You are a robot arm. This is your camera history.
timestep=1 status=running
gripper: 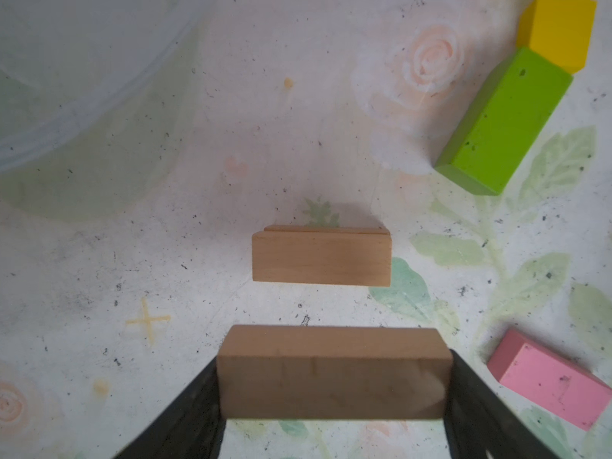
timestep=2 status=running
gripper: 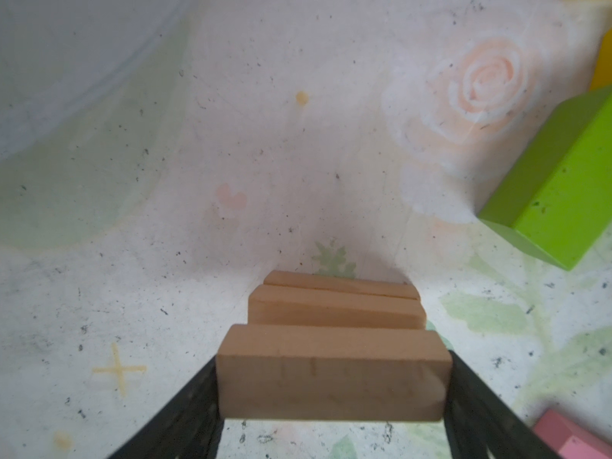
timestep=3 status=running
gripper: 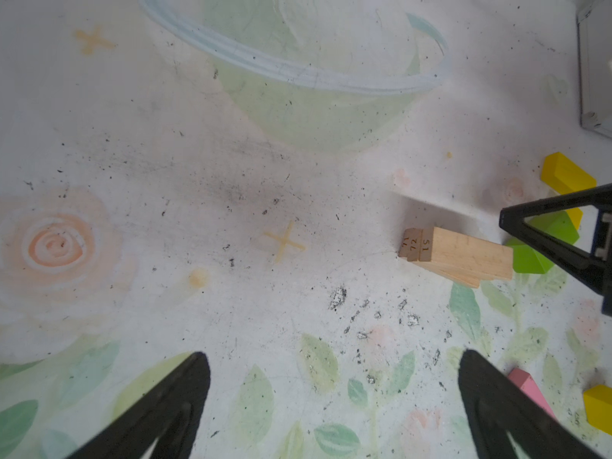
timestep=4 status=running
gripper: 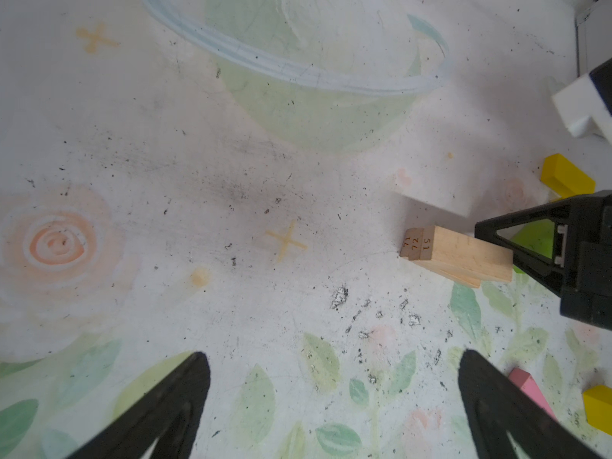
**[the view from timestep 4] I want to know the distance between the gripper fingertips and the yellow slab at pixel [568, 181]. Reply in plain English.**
approx 32.8 cm

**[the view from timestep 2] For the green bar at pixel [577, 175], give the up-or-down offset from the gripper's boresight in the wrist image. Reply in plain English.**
Jog 5.9 cm up.

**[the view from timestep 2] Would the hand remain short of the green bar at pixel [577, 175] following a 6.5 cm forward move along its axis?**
Nope.

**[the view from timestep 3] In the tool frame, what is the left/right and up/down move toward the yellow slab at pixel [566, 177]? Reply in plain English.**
That's 25.2 cm right and 0.3 cm up.

